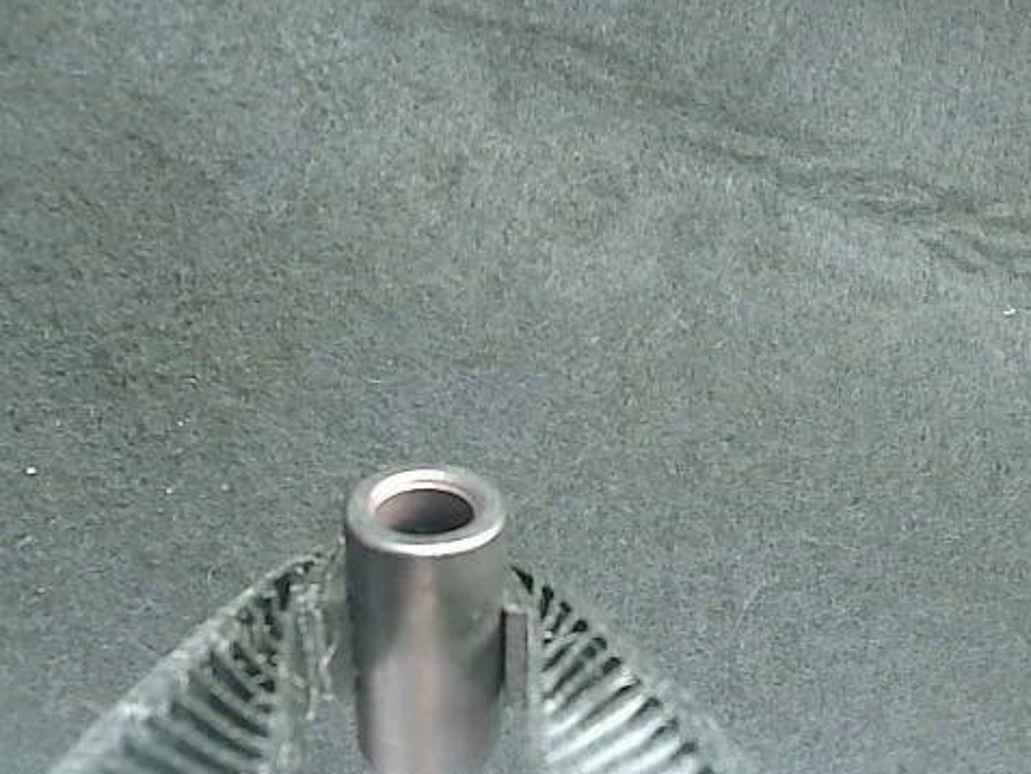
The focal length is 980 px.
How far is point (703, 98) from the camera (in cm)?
20.2
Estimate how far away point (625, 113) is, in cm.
19.7
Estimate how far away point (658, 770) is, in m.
0.092
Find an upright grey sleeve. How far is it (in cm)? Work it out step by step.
Position in the image: (424, 641)
Endpoints: (353, 628), (502, 628)
Span in the image = 502 - 353 = 149 px
Physical span: about 1.8 cm
Depth = focal length * physical span / span in the image = 980 * 1.8 / 149 = 11.8 cm
